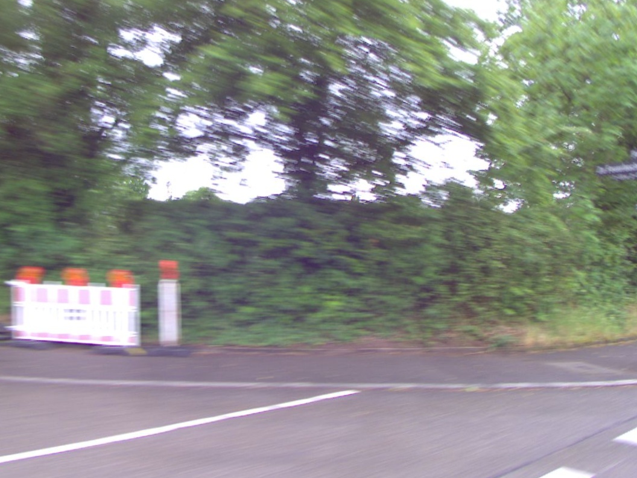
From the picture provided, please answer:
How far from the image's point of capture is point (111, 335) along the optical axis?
9.44 m

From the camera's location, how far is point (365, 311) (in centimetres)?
1079

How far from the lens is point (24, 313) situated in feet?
35.4

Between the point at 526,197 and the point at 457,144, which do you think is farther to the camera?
the point at 526,197

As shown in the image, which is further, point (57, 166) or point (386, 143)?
point (57, 166)

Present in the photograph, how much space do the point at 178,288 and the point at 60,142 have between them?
3.64m

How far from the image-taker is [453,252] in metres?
11.2

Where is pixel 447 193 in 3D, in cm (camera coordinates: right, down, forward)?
(220, -76, 1100)

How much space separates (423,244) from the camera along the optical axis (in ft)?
36.0

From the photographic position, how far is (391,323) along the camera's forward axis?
34.9 ft

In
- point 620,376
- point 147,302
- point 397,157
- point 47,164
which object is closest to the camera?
point 620,376

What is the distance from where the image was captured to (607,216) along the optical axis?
604 inches

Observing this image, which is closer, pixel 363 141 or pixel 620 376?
pixel 620 376

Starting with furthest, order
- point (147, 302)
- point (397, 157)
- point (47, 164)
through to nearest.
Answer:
1. point (47, 164)
2. point (397, 157)
3. point (147, 302)

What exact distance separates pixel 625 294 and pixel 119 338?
1194 centimetres

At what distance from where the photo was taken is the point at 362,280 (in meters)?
10.5

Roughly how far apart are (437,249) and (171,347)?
4.71m

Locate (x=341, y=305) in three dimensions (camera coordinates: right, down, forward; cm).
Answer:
(38, 111, 1048)

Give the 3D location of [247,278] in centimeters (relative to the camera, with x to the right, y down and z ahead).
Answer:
(-126, 67, 1043)

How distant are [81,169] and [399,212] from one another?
6374 millimetres

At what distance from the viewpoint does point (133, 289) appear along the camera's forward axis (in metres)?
10.2

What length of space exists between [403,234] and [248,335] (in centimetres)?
312

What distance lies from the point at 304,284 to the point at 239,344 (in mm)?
1485
